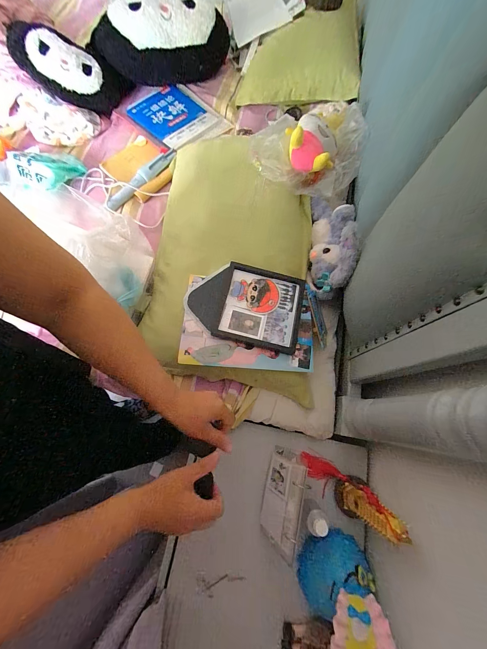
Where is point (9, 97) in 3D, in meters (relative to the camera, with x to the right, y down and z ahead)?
(-0.784, -0.759, 0.849)

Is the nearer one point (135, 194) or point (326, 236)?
point (326, 236)

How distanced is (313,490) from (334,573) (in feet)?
0.439

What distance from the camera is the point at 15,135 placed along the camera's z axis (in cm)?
90.1

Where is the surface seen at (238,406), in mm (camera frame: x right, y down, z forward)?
(-11, 184, 570)

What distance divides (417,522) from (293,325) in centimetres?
39.8

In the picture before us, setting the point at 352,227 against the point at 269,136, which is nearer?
the point at 352,227

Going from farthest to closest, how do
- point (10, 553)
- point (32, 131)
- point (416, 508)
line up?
point (32, 131), point (416, 508), point (10, 553)

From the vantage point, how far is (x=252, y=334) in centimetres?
50.3

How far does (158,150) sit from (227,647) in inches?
47.14

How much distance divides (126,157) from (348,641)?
1220mm

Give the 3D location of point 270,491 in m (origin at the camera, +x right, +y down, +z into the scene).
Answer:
(0.056, 0.339, 0.515)

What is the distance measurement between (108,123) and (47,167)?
0.982ft

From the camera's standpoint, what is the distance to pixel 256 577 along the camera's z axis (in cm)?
49.8

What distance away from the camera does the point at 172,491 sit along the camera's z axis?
1.124ft

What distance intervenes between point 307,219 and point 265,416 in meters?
0.481

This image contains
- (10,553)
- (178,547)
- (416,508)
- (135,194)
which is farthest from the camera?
(135,194)

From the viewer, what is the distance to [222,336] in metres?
0.512

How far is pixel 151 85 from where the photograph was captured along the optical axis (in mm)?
937

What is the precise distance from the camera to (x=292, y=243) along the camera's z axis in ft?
2.074

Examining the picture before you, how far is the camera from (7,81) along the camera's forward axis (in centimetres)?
83.1

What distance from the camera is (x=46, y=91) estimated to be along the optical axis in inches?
31.86

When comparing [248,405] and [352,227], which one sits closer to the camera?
[352,227]
